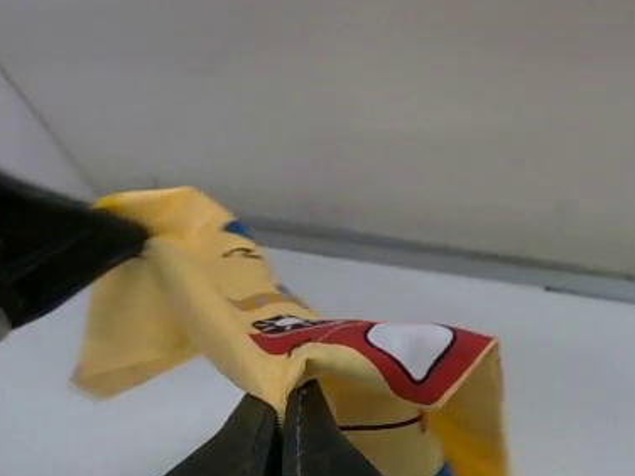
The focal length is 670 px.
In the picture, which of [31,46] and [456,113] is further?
[31,46]

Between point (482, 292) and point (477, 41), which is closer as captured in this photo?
point (477, 41)

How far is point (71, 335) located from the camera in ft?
2.44

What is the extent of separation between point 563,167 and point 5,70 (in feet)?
2.07

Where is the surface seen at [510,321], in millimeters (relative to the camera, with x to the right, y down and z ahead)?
(169, 74, 581)

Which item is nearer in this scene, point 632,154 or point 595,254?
point 632,154

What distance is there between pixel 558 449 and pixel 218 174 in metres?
0.46

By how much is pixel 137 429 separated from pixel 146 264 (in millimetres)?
334

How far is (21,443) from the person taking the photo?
25.90 inches

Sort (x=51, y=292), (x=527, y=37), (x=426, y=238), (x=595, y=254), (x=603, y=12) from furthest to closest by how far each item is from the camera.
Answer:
1. (x=426, y=238)
2. (x=595, y=254)
3. (x=527, y=37)
4. (x=603, y=12)
5. (x=51, y=292)

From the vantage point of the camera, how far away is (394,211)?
0.67 metres

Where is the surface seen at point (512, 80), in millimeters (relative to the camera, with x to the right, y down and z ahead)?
(144, -116, 506)

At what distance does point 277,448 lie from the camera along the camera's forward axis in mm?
99

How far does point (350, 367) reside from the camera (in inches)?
5.39

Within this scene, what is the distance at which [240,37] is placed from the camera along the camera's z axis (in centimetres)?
59.2

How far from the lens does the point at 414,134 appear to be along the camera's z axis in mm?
587

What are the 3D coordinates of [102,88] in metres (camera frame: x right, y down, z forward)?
(-0.233, -0.160, 0.735)

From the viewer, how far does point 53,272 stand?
0.32 m

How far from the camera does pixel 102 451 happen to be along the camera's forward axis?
0.62m

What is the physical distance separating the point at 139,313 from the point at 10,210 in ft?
0.29

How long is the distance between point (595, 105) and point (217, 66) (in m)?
0.33

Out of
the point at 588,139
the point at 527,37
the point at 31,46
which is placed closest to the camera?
the point at 527,37

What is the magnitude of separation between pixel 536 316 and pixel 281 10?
0.33m
